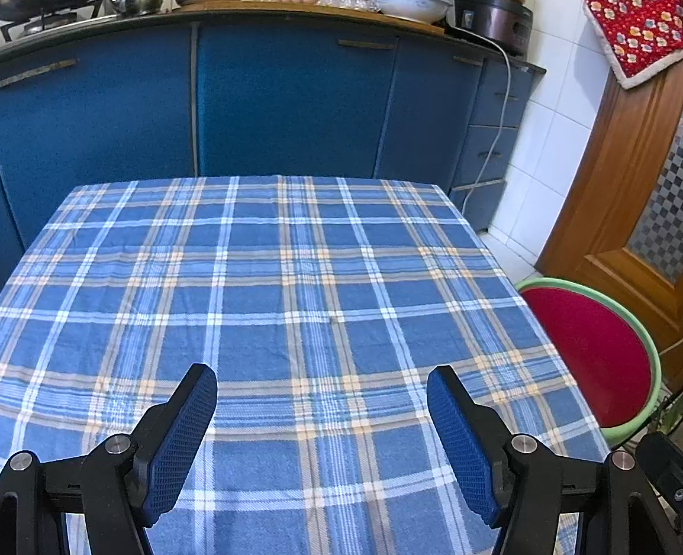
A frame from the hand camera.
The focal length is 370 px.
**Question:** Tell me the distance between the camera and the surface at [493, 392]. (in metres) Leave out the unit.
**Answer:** 0.268

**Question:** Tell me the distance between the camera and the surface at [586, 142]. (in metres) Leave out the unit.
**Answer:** 1.077

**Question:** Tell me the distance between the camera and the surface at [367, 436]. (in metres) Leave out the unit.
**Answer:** 0.232

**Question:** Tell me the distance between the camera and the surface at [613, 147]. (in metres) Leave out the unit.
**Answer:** 0.942

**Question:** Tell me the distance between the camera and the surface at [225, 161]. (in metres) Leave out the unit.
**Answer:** 0.676

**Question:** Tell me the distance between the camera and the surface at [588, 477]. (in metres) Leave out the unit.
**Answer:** 0.065

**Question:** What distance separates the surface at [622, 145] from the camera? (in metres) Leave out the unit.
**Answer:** 0.912

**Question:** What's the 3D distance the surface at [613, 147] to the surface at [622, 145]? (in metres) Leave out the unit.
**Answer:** 0.039

